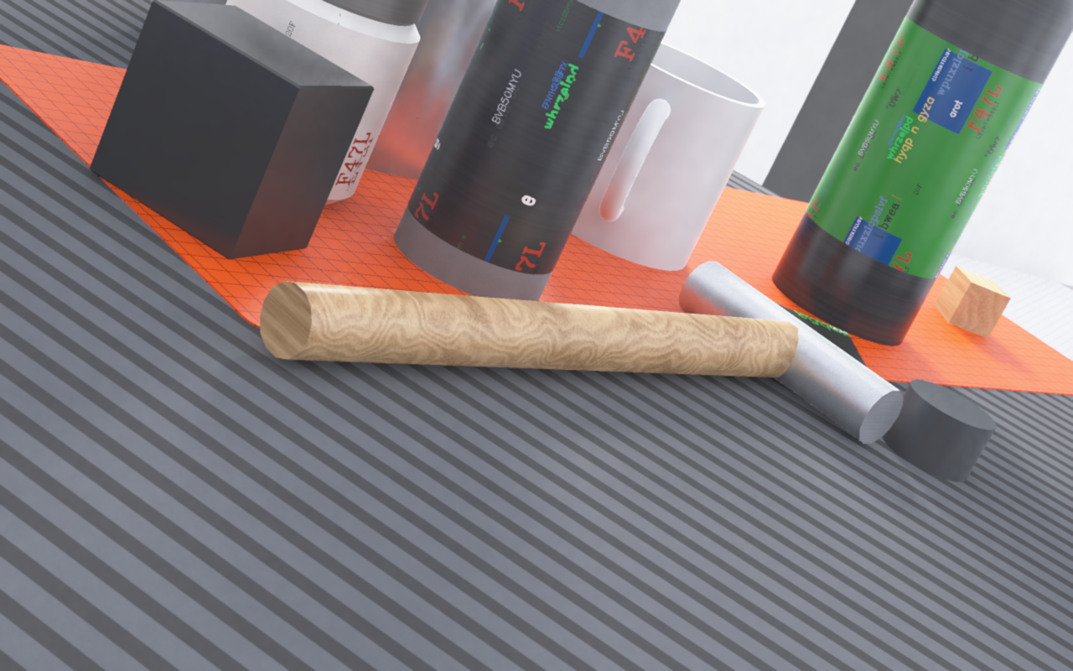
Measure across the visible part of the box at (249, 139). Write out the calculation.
True span ≈ 8.3 cm
Opposite edges: (121, 85), (336, 177)
Apparent span = √((336 − 121)² + (177 − 85)²) = 234 px
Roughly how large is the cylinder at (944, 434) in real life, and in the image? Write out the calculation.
True span ≈ 3.8 cm
Opposite edges: (901, 410), (980, 454)
Apparent span = √((980 − 901)² + (454 − 410)²) = 90 px
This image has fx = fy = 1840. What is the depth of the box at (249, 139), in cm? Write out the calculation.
Distance from the camera = focal length × true span / apparent span = 1840 × 8.3 / 234 = 65.3 cm
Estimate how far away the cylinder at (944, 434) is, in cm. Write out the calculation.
Distance from the camera = focal length × true span / apparent span = 1840 × 3.8 / 90 = 77.7 cm
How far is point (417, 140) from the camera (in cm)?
83.1
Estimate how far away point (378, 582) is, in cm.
48.5
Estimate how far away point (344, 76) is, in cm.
66.6
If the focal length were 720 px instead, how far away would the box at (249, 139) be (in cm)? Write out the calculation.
Distance from the camera = focal length × true span / apparent span = 720 × 8.3 / 234 = 25.5 cm
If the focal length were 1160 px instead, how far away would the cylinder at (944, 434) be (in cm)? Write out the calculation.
Distance from the camera = focal length × true span / apparent span = 1160 × 3.8 / 90 = 49.0 cm
